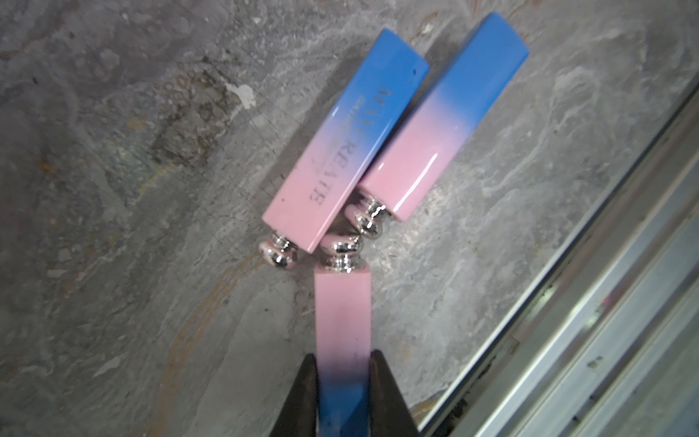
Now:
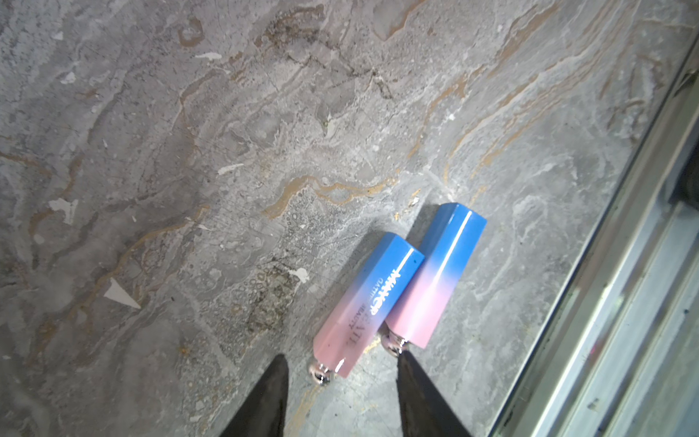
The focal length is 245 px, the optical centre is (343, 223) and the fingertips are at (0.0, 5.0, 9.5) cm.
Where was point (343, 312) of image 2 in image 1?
[304, 152]
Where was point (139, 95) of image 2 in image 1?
out of view
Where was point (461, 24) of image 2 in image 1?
out of view
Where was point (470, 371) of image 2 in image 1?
[455, 288]
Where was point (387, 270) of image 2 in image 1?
[373, 80]
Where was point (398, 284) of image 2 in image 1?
[387, 109]
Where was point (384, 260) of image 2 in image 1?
[368, 64]
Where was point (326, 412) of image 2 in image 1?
[253, 303]
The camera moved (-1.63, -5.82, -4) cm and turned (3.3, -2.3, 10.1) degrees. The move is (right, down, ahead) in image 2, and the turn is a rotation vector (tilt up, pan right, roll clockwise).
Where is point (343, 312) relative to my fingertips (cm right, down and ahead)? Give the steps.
Match in image 1: (304, 152)
Lens distortion: small
Without the rotation = (304, 152) rotated by (-3.3, 2.3, -10.1) degrees = (304, 174)
Shift in y = 174 − 312 = -138 px
Pixels from centre = 174 − 223 = -49 px
Depth = (focal length × move down − pixels from centre × move ahead) / shift = (245 × (-5.82) − (-49) × (-4)) / (-138) = (-1425.9 − 196) / (-138) = -1621.9 / (-138) = 11.8 cm
Right of the camera ≈ 0.0 cm
Down from the camera ≈ 4.0 cm
From the fingertips = (right, down, depth) − fingertips = (0.0, 4.0, 11.8) − (0.0, 5.0, 9.5) = (0.0, -1.0, 2.3) cm
Between the fingers? no
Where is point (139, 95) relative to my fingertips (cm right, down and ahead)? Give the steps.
Match in image 1: out of view, so can't triangulate
Depth by eye ≈ 12.3 cm
Right of the camera ≈ -10.2 cm
Down from the camera ≈ -6.0 cm
From the fingertips = (right, down, depth) − fingertips = (-10.2, -6.0, 12.3) − (0.0, 5.0, 9.5) = (-10.2, -11.0, 2.8) cm
Between the fingers? no
